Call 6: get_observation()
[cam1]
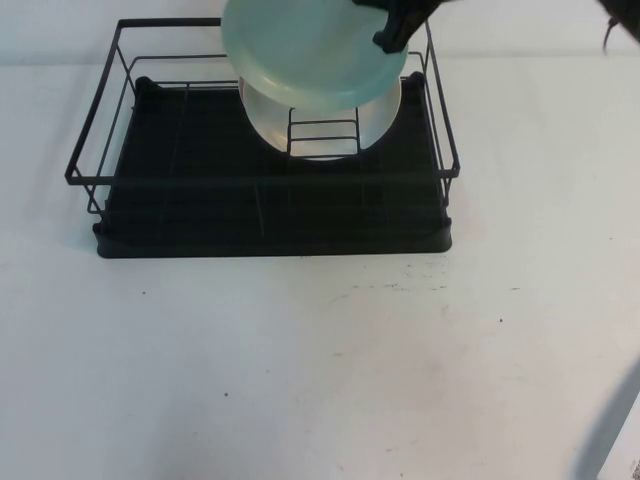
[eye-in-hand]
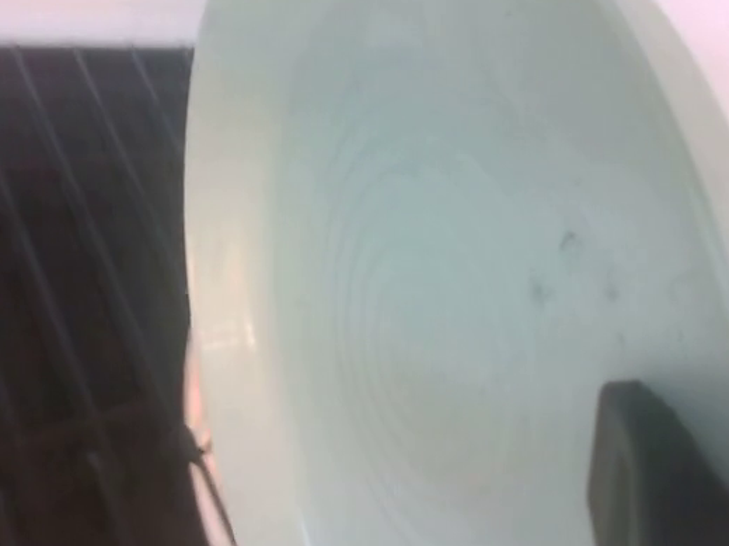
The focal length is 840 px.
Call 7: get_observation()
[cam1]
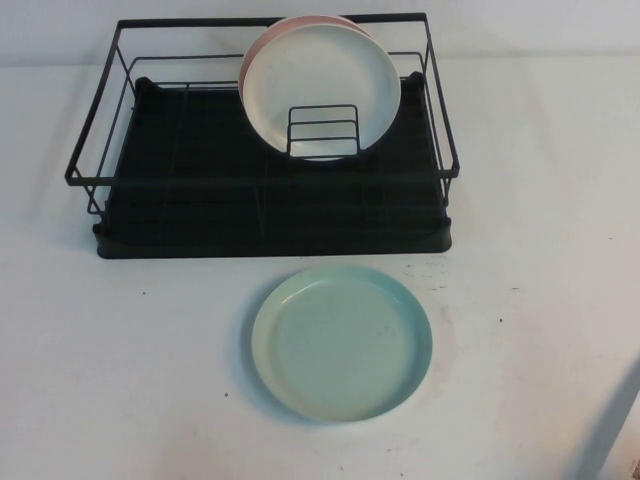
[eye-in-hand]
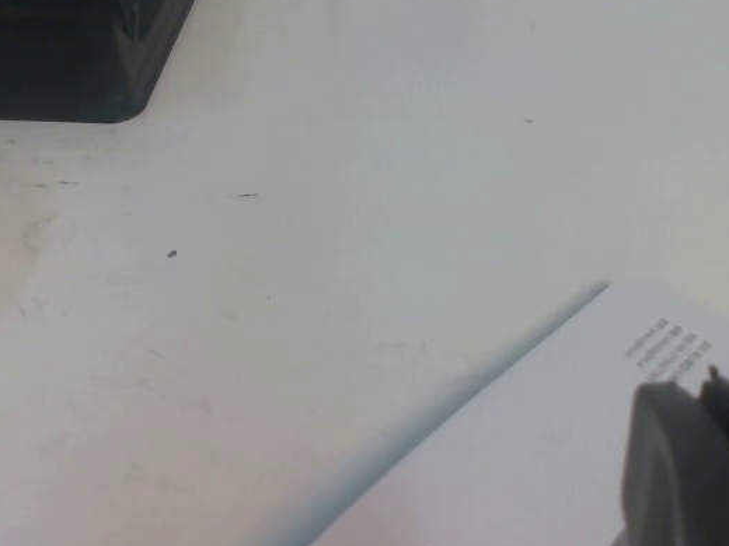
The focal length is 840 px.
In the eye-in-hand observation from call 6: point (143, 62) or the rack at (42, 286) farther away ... point (143, 62)
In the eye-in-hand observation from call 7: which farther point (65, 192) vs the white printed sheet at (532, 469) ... point (65, 192)
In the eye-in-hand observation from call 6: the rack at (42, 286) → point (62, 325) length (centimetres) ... 2.2
